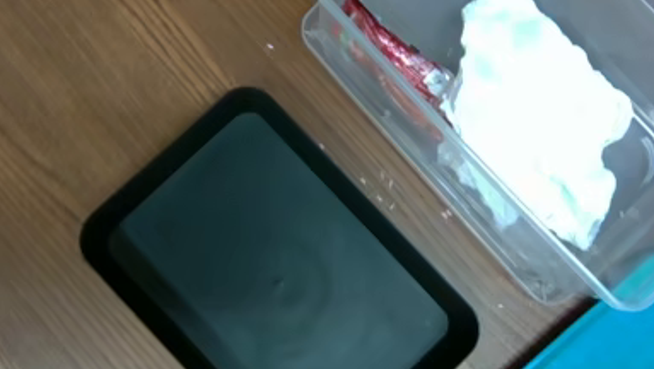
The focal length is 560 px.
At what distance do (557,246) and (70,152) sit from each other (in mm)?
375

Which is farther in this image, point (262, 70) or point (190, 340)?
point (262, 70)

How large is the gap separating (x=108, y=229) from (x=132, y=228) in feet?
0.062

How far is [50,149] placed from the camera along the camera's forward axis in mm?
443

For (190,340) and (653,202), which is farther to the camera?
(653,202)

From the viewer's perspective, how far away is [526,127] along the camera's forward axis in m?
0.458

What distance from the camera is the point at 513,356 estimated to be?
1.514 feet

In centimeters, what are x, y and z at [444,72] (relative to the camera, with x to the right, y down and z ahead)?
(9.5, -9.1, 46.7)

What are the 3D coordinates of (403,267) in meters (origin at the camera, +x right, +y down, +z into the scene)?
(0.062, 0.068, 0.460)

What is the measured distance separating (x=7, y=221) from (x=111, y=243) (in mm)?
87

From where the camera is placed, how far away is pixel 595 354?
468 millimetres

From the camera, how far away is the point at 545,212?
0.466 m

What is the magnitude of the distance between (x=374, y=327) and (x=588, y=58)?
292 millimetres

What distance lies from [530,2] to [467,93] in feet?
0.366

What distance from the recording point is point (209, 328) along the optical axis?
43.5 cm

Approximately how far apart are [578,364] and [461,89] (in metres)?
0.245

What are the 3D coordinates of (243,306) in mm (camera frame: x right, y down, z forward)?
(-68, 99, 441)

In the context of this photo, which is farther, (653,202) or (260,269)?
(653,202)

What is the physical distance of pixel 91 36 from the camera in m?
0.461

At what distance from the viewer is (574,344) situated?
0.467m

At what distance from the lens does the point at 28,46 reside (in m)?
0.454
